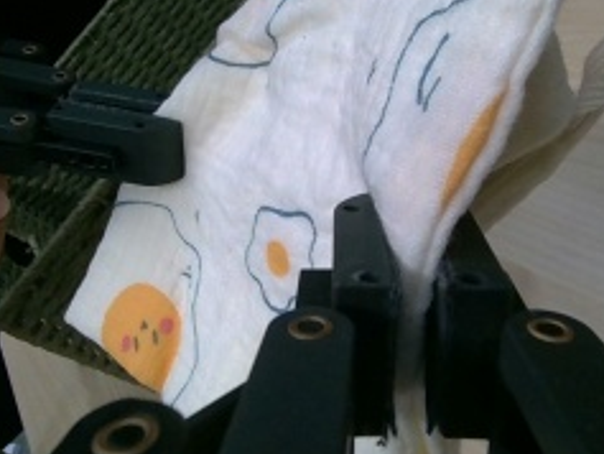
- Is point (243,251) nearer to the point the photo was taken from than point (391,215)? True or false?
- False.
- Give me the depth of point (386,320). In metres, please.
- Estimated at 0.075m.
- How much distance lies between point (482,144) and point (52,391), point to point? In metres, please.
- The distance is about 0.469m.
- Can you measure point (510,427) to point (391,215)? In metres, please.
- Roughly 0.034m.
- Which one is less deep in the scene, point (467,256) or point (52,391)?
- I'd say point (467,256).
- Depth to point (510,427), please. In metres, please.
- It's about 0.067m away.
